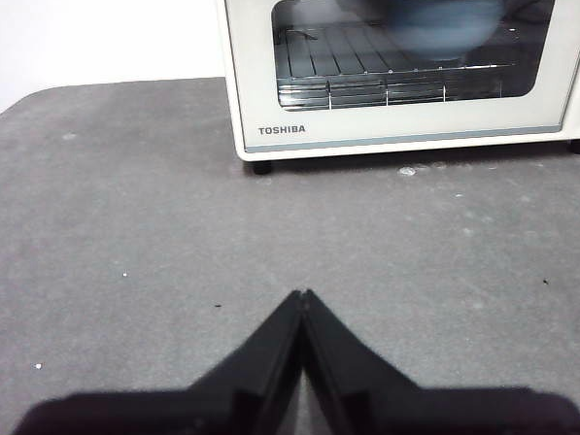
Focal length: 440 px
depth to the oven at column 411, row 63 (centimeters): 36.6
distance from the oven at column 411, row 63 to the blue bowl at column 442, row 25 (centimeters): 3.6
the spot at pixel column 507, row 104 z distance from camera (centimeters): 38.6
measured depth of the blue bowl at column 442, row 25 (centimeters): 34.8
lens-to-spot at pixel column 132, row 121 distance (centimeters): 56.8
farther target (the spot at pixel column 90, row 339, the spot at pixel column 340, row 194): spot at pixel column 340, row 194
